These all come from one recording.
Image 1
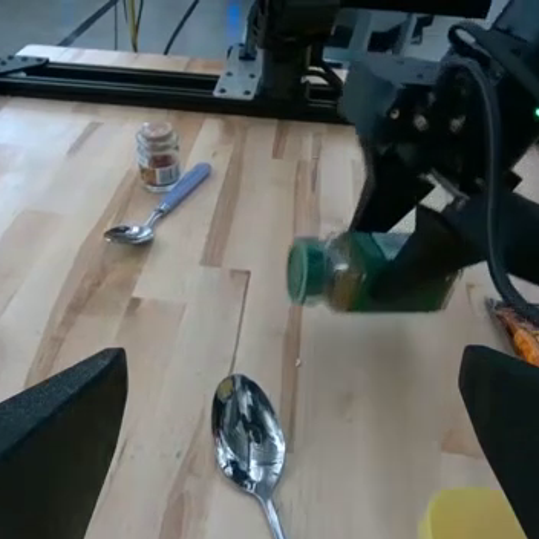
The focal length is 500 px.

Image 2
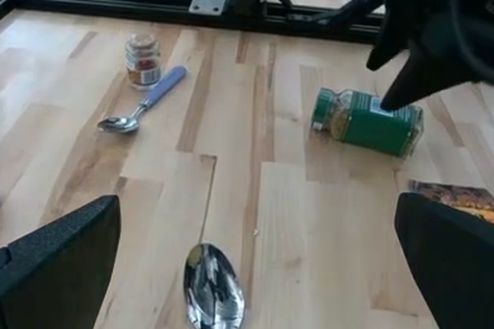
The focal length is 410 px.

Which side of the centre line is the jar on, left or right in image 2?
left
